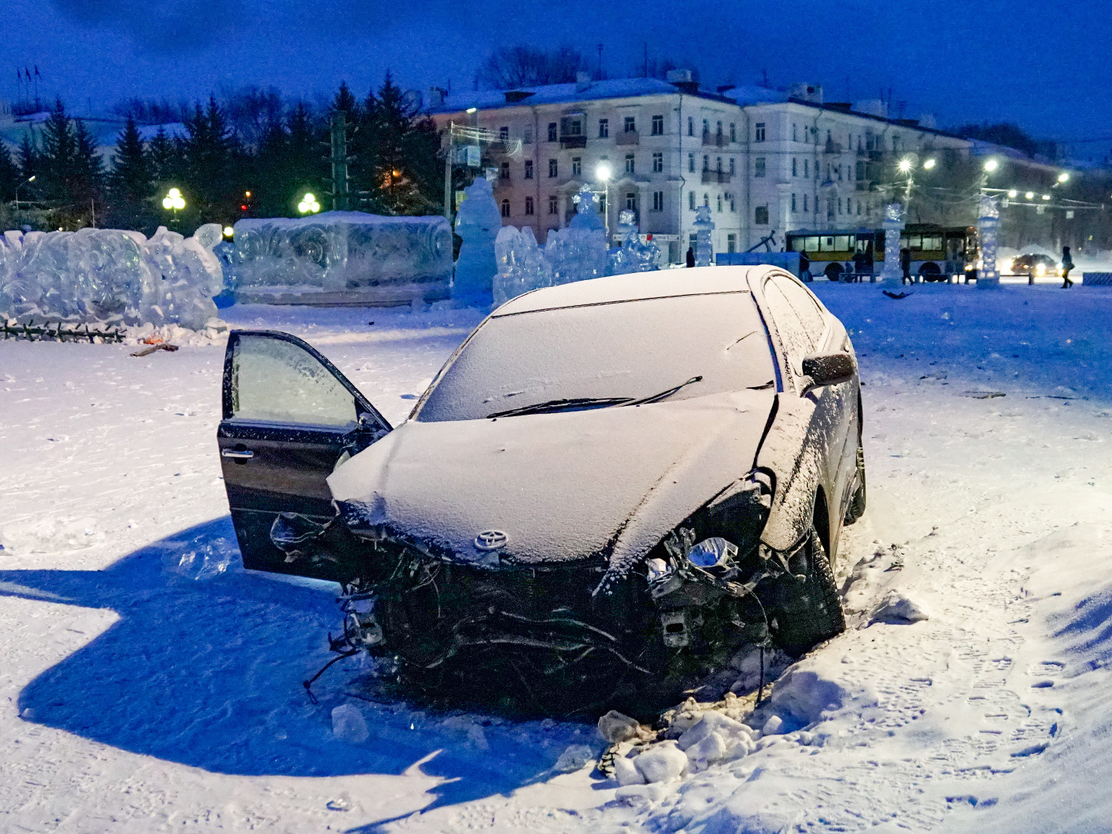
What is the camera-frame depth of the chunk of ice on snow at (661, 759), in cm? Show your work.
Edge pixels: (642, 775), (684, 752)
Physical span parallel to the image plane ≈ 15.6 cm
Span in the image = √((684 − 642)² + (775 − 752)²) = 48 px
Focal length ≈ 1020 px
Depth = focal length × physical span / span in the image = 1020 × 15.6 / 48 = 331.5 cm
